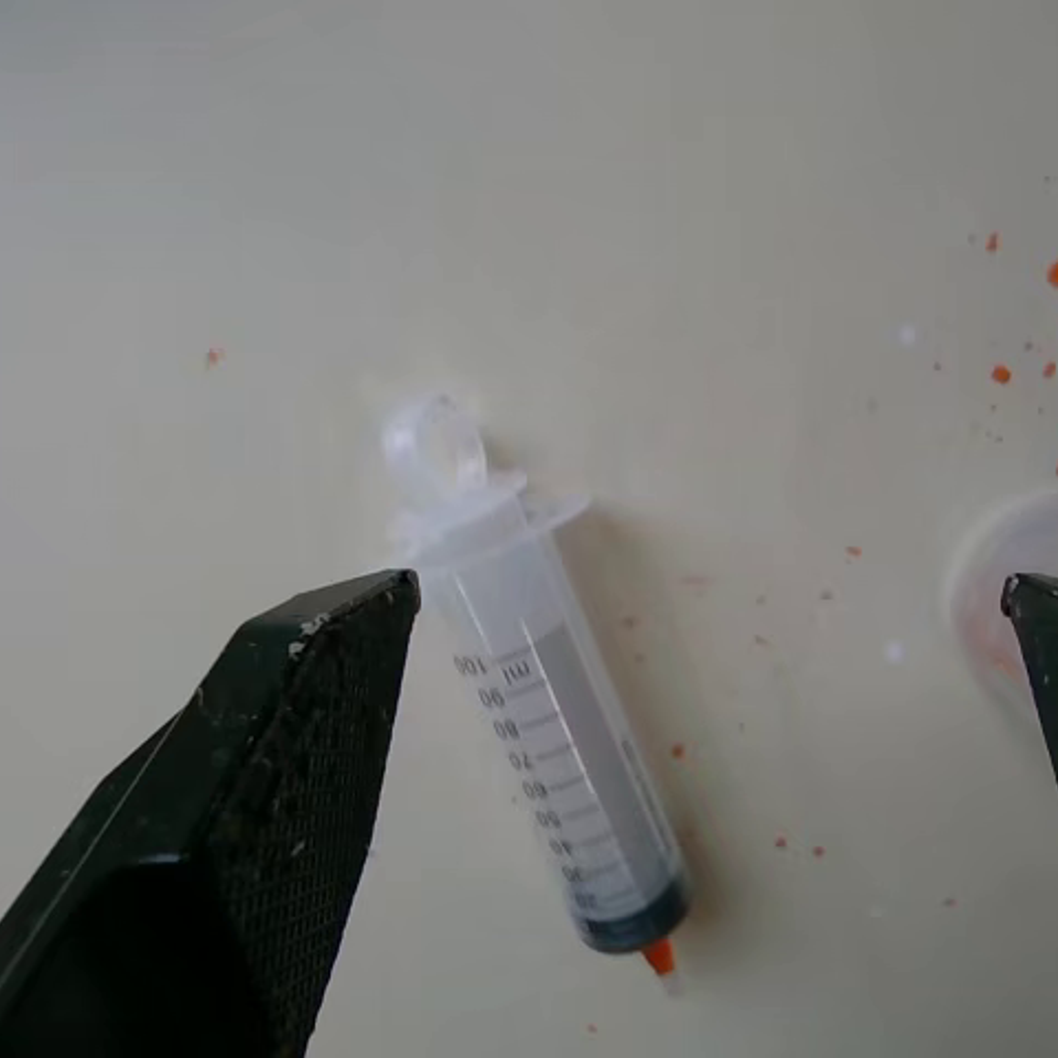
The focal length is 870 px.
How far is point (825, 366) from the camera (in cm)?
22.8
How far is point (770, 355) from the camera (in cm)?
22.5
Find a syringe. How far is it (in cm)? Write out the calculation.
Position in the image: (556, 761)
Edges: (427, 399), (677, 925)
Apparent size = sqrt((677 - 427)**2 + (925 - 399)**2) = 582 px
Real size ~ 15.7 cm
Depth = focal length * real size / apparent size = 870 * 15.7 / 582 = 23.5 cm
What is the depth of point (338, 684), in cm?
7.7
